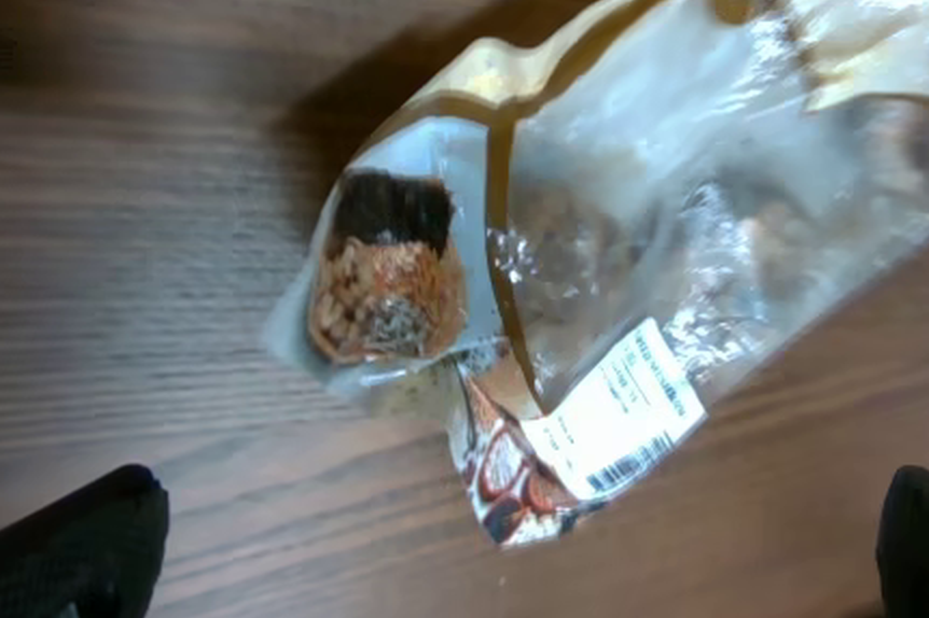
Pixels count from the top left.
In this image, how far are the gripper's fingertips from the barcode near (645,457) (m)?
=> 0.07 m
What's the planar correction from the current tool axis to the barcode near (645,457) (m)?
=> right by 0.03 m, down by 0.04 m
